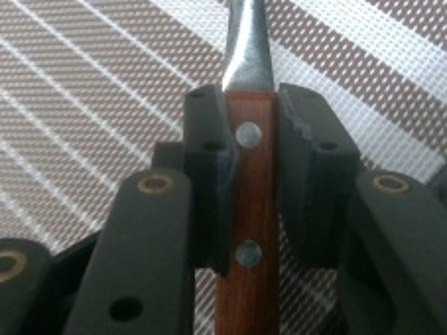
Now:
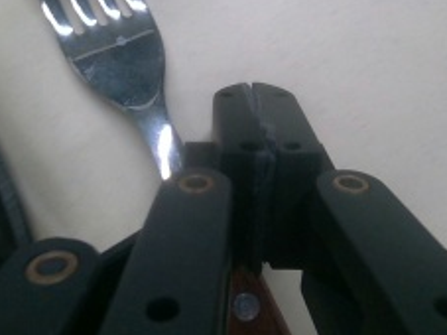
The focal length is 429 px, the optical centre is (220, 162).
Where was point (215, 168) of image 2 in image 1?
on the gripper
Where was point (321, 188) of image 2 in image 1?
on the gripper
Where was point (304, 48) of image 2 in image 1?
out of view
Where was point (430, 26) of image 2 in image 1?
out of view
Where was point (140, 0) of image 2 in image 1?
out of view
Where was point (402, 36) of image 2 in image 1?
out of view
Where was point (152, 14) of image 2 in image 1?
out of view
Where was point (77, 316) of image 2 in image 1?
on the gripper
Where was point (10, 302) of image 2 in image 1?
on the gripper
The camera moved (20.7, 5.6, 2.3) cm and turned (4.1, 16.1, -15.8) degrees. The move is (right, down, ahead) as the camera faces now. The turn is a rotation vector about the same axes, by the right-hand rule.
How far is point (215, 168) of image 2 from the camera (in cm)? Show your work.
In image 1: it moves with the camera, so can't triangulate
Depth by eye ≈ 8.6 cm
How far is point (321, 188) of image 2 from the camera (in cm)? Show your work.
In image 1: it moves with the camera, so can't triangulate
Depth by eye ≈ 7.8 cm
